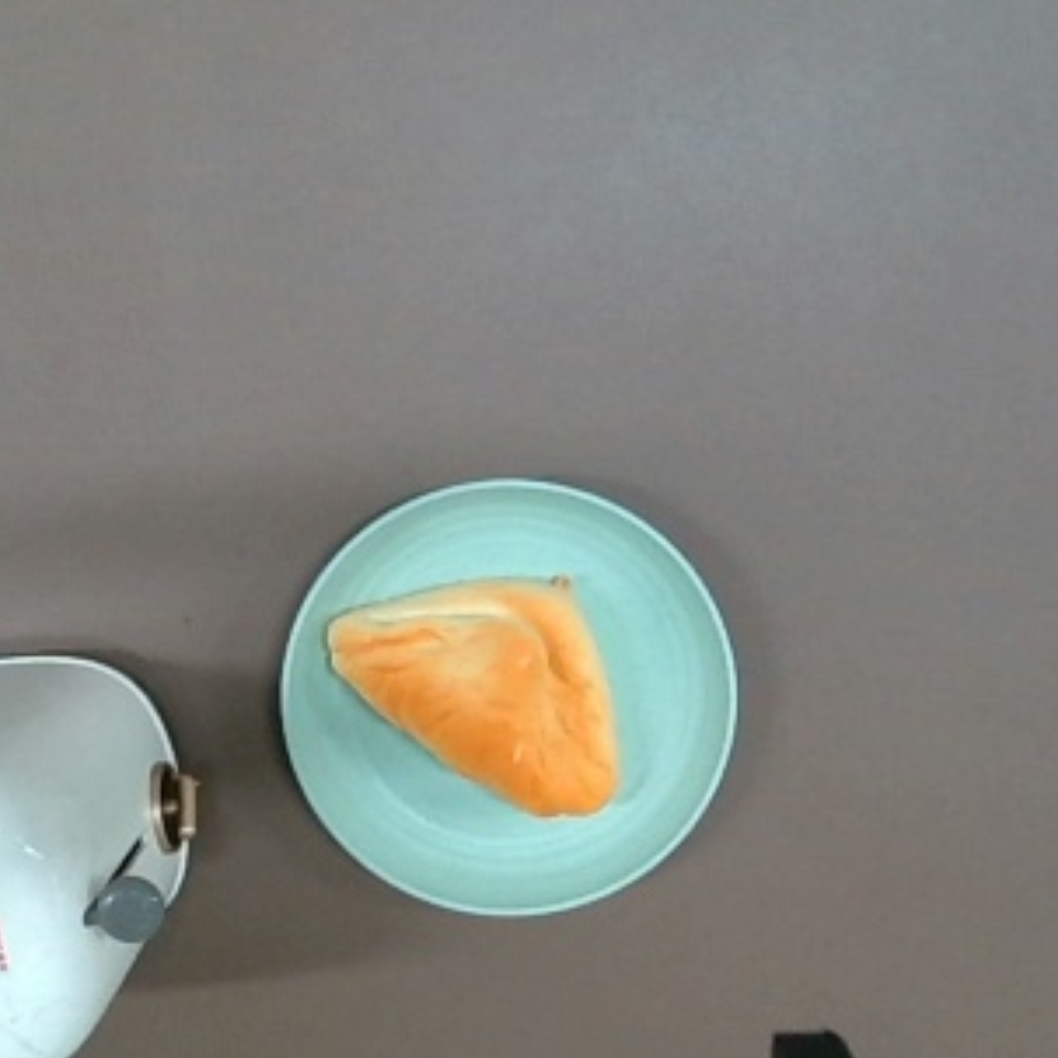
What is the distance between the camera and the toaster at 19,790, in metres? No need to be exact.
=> approximately 0.48 metres
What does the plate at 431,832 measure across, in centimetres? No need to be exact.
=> approximately 20 centimetres
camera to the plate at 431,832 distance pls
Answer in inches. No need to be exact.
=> approximately 24 inches
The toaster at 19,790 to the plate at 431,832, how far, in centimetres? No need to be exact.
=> approximately 21 centimetres
